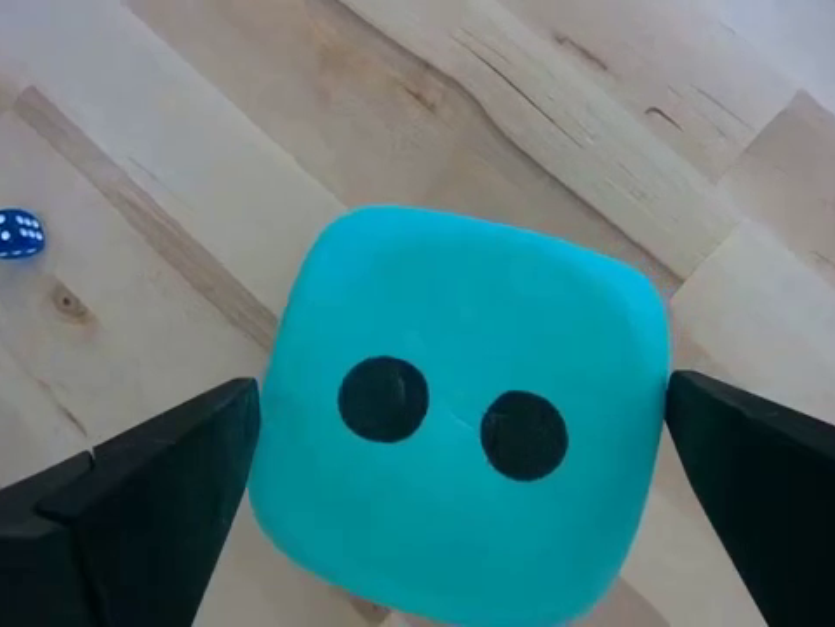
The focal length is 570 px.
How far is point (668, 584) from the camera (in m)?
0.182
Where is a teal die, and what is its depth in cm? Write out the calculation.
Location: (470, 366)
Endpoints: (267, 371), (650, 467)
Apparent size = sqrt((650 - 267)**2 + (467 - 371)**2) = 395 px
True size ~ 7.8 cm
Depth = focal length * true size / apparent size = 570 * 7.8 / 395 = 11.3 cm
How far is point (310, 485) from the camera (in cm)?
11.2
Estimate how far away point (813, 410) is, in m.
0.182
